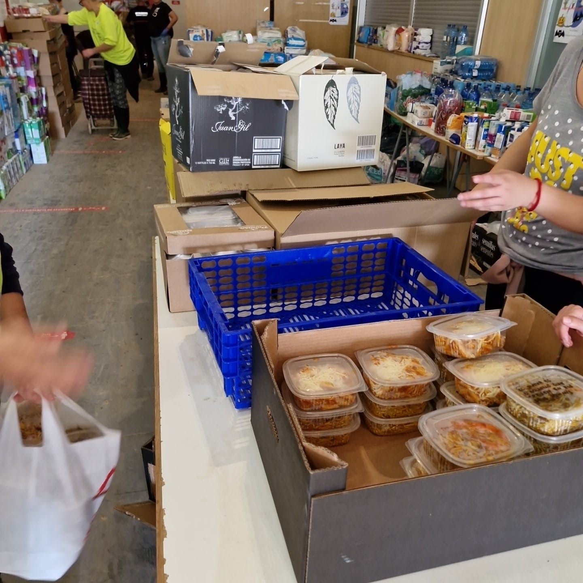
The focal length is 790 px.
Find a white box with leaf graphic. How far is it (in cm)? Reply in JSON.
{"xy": [333, 113], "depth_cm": 183.7}
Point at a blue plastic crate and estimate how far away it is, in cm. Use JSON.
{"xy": [312, 294], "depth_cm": 162.7}
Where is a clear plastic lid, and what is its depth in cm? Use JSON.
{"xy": [471, 435], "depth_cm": 116.0}
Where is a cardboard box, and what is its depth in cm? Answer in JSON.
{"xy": [371, 219], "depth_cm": 158.6}
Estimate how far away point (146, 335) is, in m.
2.478
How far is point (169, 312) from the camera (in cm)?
155.5
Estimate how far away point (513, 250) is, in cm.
154.0
